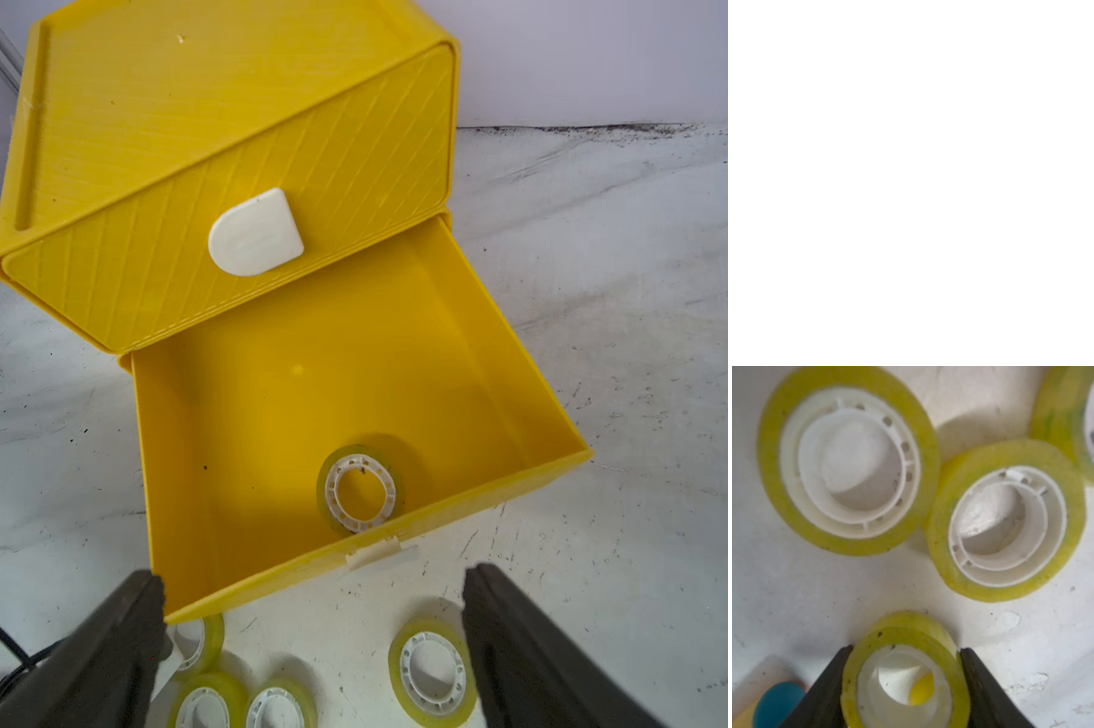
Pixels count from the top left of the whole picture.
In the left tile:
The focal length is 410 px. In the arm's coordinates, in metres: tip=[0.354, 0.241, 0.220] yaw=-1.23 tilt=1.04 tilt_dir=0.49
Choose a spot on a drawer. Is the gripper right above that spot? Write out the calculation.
Drawer: at (256, 437)
Spot straight below the gripper: (391, 615)
Gap right in the picture ≈ -0.065 m
Gap up in the picture ≈ 0.085 m
Picture right, in the arm's axes = (cos(yaw), sin(yaw)) = (cos(-1.23), sin(-1.23)) = (0.334, -0.942)
Picture up, in the arm's axes = (-sin(yaw), cos(yaw)) = (0.942, 0.334)
Move = gap right × picture right + gap up × picture up = -0.065 × (0.334, -0.942) + 0.085 × (0.942, 0.334) = (0.058, 0.090) m
Target = tip + move = (0.354, 0.241) + (0.058, 0.090) = (0.412, 0.331) m
Distance to move = √(0.058² + 0.090²) = 0.107 m
Lined up (within 0.02 m)? 0.107 ≥ 0.02, so no
